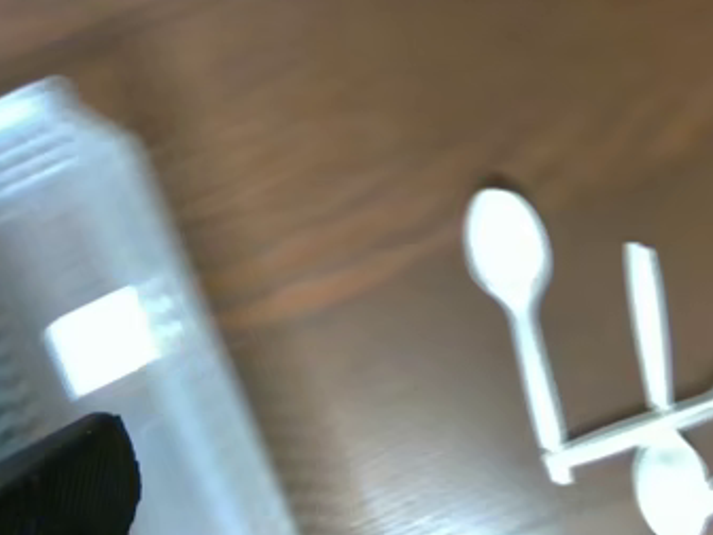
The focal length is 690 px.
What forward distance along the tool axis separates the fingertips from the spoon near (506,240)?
0.281 m
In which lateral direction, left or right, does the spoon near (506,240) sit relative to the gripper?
right
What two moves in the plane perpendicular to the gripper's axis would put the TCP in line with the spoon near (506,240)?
right: 0.033 m, down: 0.106 m
